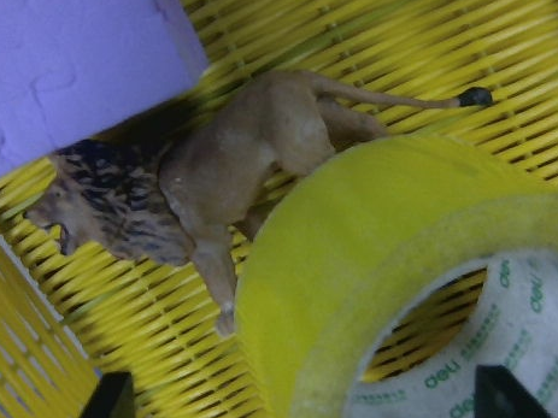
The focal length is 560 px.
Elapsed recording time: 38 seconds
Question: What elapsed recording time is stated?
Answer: The stated elapsed recording time is 38 seconds.

Question: Which is nearer to us in this shot, the purple block near (16, 23) or the spot at pixel (421, 121)? Reply in plain English.
Answer: From the camera's viewpoint, the closer of the purple block near (16, 23) and the spot at pixel (421, 121) is the purple block near (16, 23).

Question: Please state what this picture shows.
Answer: The picture shows a toy lion, a roll of yellowish tape and a purple block in a yellow woven basket.

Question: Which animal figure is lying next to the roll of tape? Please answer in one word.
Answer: Lion

Question: i need the depth for the toy lion near (221, 166)
Answer in inches. Reply in plain English.
Answer: The toy lion near (221, 166) has a depth from the camera of 6.4 inches.

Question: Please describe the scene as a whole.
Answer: A yellow basket with a woven, slatted surface holds several objects. A brown toy lion with a dark mane lies on its side between a purple block and a large roll of yellowish tape. Dark tips, probably those of a gripper, are visible at the lower edge of the image.

